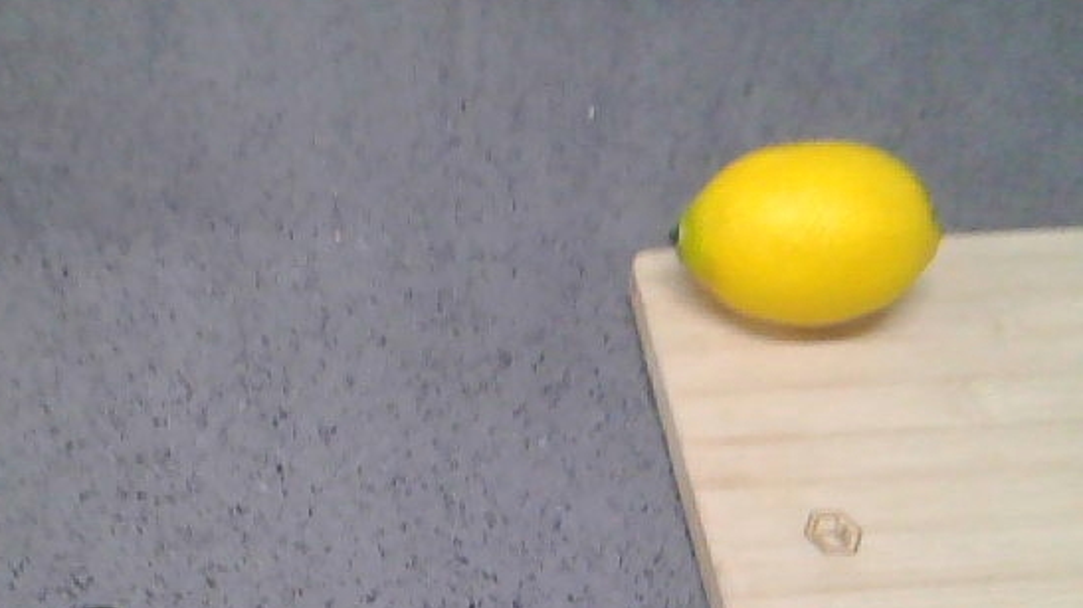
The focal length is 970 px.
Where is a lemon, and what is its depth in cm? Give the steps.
Pixel: (810, 232)
Endpoints: (798, 142), (819, 327)
Apparent size = √((819 − 798)² + (327 − 142)²) = 186 px
Actual size ≈ 6.4 cm
Depth = focal length × actual size / apparent size = 970 × 6.4 / 186 = 33.4 cm
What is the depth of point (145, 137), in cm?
47.6
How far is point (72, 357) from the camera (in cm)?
38.5
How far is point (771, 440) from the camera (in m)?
0.33
